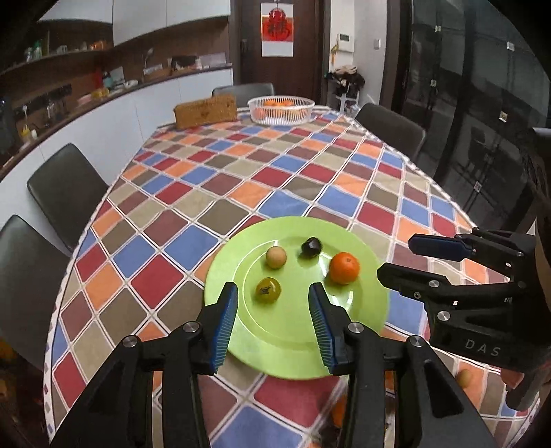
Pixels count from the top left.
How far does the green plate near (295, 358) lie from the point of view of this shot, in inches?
7.2 in

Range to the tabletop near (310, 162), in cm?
48.4 cm

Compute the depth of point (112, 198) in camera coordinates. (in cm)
41.2 cm

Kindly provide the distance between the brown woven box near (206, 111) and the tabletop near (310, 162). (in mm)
520 mm

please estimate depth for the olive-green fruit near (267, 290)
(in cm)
22.3 cm

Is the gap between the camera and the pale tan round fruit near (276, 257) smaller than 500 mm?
yes

